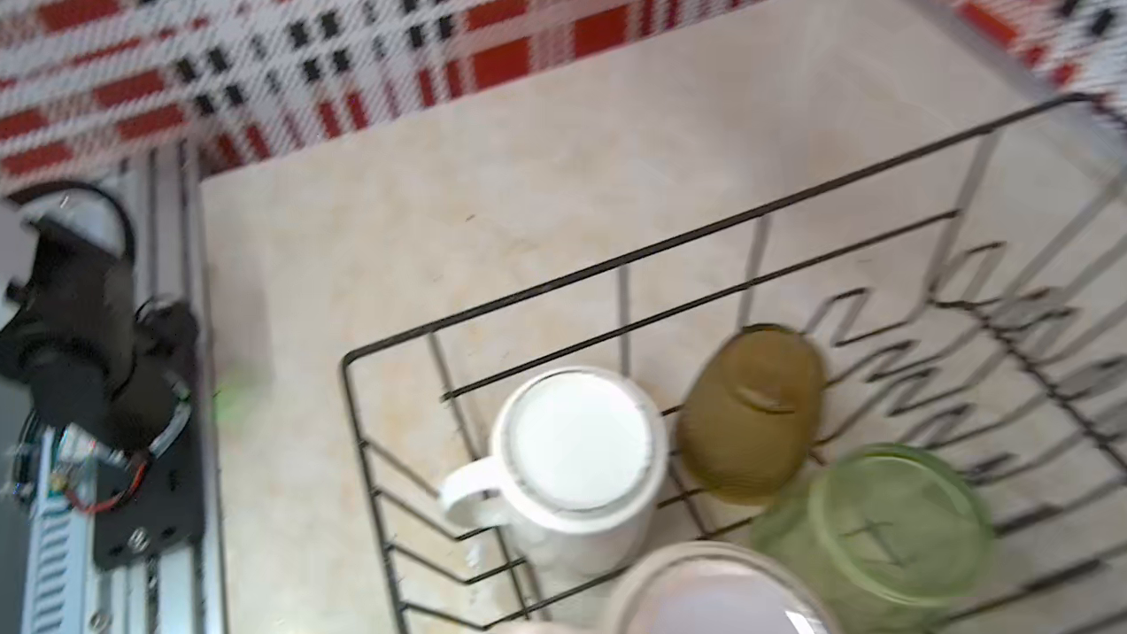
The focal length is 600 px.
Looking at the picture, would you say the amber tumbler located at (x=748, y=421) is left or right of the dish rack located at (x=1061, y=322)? left
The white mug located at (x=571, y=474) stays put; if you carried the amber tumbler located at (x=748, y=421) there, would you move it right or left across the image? left
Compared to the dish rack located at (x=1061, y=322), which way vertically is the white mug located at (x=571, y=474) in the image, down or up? down
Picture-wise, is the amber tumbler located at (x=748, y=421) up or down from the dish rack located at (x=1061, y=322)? down
